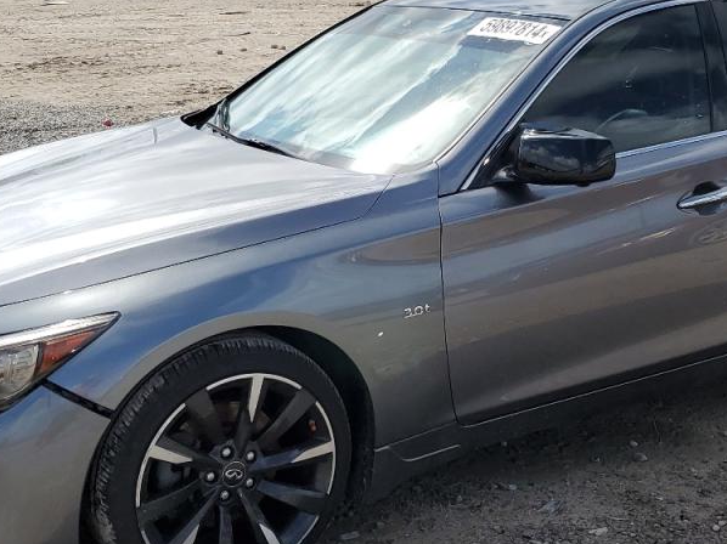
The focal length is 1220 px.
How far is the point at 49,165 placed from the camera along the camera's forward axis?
14.5 ft

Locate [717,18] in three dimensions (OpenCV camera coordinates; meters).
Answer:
(1.30, -0.93, 4.43)

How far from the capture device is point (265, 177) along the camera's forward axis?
3.89m

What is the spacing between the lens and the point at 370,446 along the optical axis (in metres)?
3.65

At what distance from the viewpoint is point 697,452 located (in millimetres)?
4420

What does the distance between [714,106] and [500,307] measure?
121cm

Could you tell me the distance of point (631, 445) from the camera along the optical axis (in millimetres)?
4484

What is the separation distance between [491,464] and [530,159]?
1259 mm

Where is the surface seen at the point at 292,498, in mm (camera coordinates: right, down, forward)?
(-202, 648, 3494)

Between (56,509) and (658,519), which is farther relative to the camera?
(658,519)

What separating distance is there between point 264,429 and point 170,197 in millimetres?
821

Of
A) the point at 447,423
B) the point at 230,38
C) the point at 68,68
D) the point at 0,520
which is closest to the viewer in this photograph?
the point at 0,520

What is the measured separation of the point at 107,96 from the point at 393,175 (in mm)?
10480

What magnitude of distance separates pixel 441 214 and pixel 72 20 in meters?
23.5

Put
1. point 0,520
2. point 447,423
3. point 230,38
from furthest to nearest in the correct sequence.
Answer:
point 230,38 > point 447,423 > point 0,520

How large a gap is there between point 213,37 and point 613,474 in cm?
1766

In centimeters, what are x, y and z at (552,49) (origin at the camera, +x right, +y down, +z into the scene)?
(63, -74, 405)

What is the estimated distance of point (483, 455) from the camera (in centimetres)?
443

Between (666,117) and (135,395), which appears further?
(666,117)

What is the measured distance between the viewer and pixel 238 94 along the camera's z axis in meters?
5.00

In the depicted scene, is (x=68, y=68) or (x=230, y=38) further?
(x=230, y=38)

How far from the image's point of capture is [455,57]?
4.25m

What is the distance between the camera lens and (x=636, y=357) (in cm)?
410
